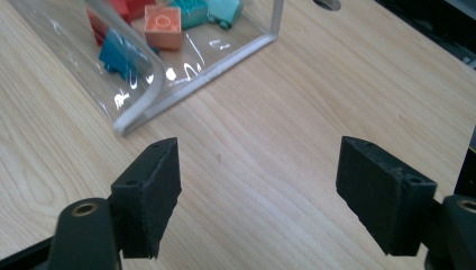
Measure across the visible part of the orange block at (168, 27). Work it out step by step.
True size ~ 3.1 cm
Opposite edges: (145, 27), (181, 27)
Size in pixels = 181 - 145 = 36 px
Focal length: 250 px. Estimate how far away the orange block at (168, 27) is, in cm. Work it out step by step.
Depth = focal length * true size / size in pixels = 250 * 3.1 / 36 = 21.5 cm
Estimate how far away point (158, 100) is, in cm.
20.8
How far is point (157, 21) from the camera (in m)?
0.220
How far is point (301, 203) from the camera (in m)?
0.195
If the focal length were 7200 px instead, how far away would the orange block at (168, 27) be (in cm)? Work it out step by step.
Depth = focal length * true size / size in pixels = 7200 * 3.1 / 36 = 620.0 cm
